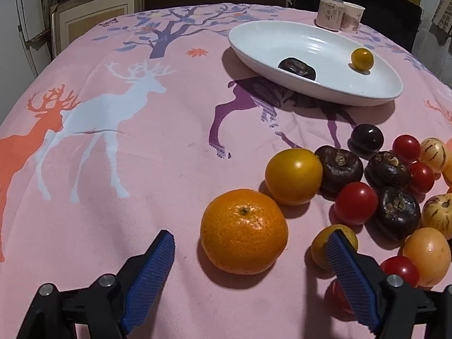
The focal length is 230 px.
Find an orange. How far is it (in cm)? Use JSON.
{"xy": [244, 227], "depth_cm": 10.8}
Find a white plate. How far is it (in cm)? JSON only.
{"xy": [261, 44], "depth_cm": 32.3}
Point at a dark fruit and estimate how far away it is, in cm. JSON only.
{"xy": [366, 140], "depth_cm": 19.3}
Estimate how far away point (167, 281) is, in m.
0.116
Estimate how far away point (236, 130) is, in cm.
20.5
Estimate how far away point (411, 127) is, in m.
0.247
